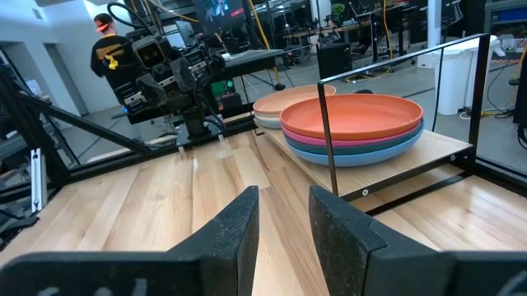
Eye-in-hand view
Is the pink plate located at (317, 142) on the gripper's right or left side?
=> Right.
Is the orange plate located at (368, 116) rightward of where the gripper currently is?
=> Yes.
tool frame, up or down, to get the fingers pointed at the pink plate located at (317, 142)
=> Down.
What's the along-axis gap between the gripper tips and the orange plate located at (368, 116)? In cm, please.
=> ~33.0 centimetres.
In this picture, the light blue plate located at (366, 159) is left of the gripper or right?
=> Right.
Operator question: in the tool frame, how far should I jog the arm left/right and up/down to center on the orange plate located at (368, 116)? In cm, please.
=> 15.9 centimetres right and 4.7 centimetres down.
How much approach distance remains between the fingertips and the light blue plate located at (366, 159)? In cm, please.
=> ~20.6 centimetres.
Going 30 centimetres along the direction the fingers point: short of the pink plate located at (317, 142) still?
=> No.
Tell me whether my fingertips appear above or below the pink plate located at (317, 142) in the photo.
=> Below.
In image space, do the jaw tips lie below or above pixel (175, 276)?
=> Above.
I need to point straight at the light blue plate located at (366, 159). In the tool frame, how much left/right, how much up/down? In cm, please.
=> 11.5 centimetres right and 7.1 centimetres down.
